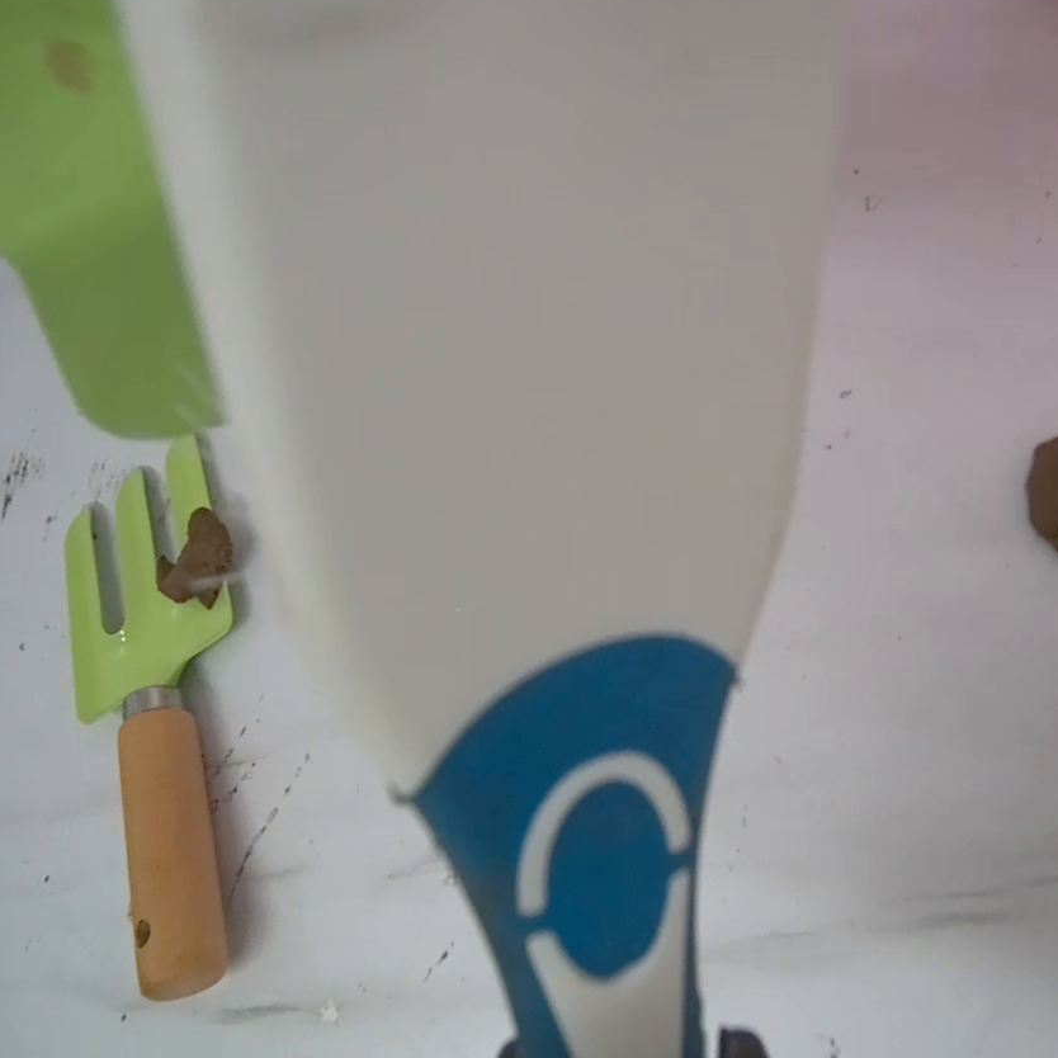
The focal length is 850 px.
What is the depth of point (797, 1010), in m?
0.190
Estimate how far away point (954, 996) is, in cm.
17.8
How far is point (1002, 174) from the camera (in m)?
0.218
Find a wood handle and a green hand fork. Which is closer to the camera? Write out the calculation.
Wood handle: at (170, 845), depth ≈ 24.5 cm
Green hand fork: at (128, 665), depth ≈ 28.9 cm
Comparison: 24.5 < 28.9
Answer: wood handle
